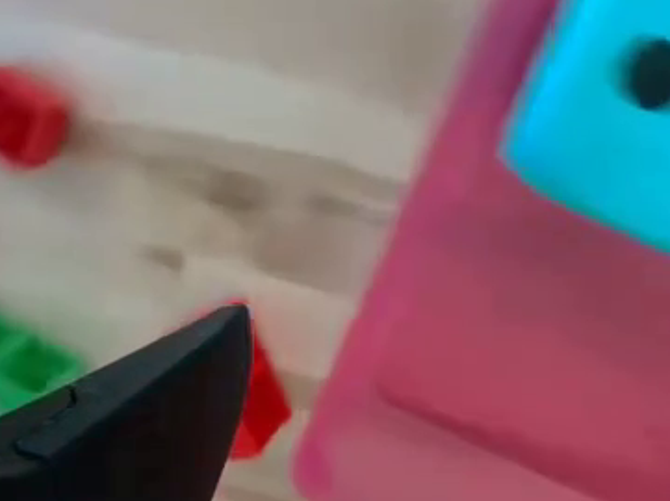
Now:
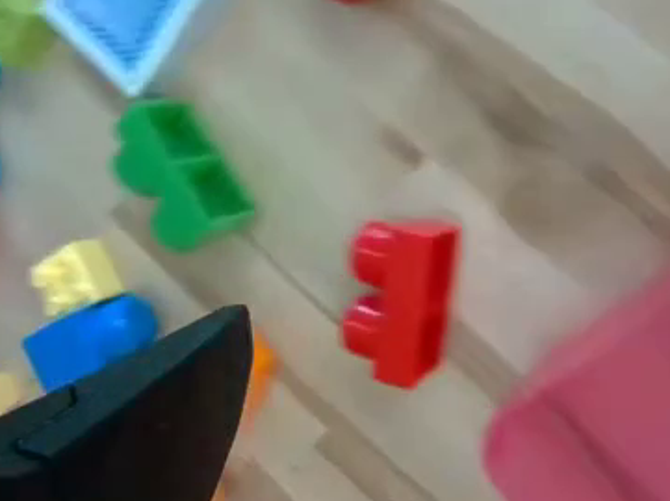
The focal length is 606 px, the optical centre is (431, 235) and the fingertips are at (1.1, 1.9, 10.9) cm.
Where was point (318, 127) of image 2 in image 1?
[89, 271]
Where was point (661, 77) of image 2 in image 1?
[308, 101]
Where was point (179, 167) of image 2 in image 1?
out of view
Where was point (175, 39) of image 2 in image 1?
out of view
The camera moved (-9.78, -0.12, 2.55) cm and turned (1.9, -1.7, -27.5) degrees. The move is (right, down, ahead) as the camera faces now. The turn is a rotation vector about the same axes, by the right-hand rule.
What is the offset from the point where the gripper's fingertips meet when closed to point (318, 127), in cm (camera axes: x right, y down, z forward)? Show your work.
In image 1: (89, 271)
Lens distortion: small
Corrected for the turn = (89, 271) rotated by (-1.9, 1.7, 27.5) degrees = (129, 135)
Shift in x = 129 − 318 = -189 px
Pixels from centre = 129 − 431 = -302 px
Depth = (focal length × move right − pixels from centre × move ahead) / shift = (606 × (-9.78) − (-302) × 2.55) / (-189) = (-5926.68 − (-770.1)) / (-189) = -5156.58 / (-189) = 27.3 cm
Right of the camera = (x − centre x) × depth / focal length = (318 − 431) × 27.3 / 606 = -5.1 cm
Down from the camera = (y − centre y) × depth / focal length = (127 − 235) × 27.3 / 606 = -4.9 cm
Offset = (right, down, depth) − fingertips = (-5.1, -4.9, 27.3) − (1.1, 1.9, 10.9) = (-6.2, -6.8, 16.4) cm
Between the fingers? no
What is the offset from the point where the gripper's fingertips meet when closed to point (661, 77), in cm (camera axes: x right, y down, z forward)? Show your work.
In image 1: (308, 101)
Lens distortion: small
Corrected for the turn = (308, 101) rotated by (-1.9, 1.7, 27.5) degrees = (397, 85)
Shift in x = 397 − 661 = -264 px
Pixels from centre = 397 − 431 = -34 px
Depth = (focal length × move right − pixels from centre × move ahead) / shift = (606 × (-9.78) − (-34) × 2.55) / (-264) = (-5926.68 − (-86.7)) / (-264) = -5839.98 / (-264) = 22.1 cm
Right of the camera = (x − centre x) × depth / focal length = (661 − 431) × 22.1 / 606 = 8.4 cm
Down from the camera = (y − centre y) × depth / focal length = (77 − 235) × 22.1 / 606 = -5.8 cm
Offset = (right, down, depth) − fingertips = (8.4, -5.8, 22.1) − (1.1, 1.9, 10.9) = (7.3, -7.7, 11.2) cm
Between the fingers? no
